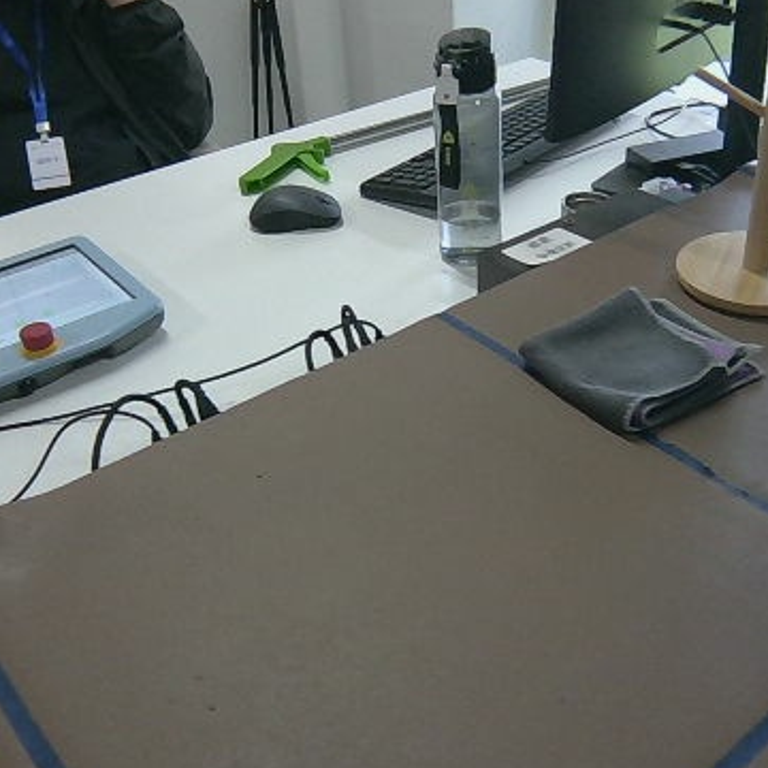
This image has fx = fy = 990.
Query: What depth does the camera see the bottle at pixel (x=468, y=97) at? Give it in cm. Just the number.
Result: 97.2
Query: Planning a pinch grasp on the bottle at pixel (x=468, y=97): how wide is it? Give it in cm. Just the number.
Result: 6.5
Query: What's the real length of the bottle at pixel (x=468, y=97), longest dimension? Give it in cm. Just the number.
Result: 23.7
